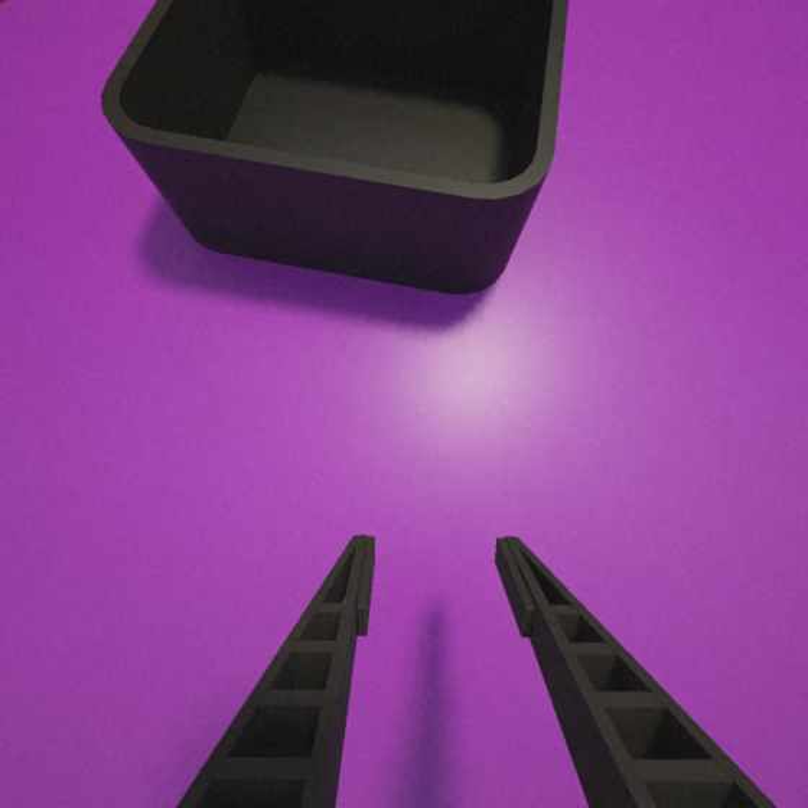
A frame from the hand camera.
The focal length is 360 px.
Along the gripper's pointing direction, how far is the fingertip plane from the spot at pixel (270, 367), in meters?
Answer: roughly 0.089 m
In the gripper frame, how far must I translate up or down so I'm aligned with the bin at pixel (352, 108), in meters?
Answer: up 0.184 m
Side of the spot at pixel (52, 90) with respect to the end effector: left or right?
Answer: left
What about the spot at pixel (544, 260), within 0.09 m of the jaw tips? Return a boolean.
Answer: false
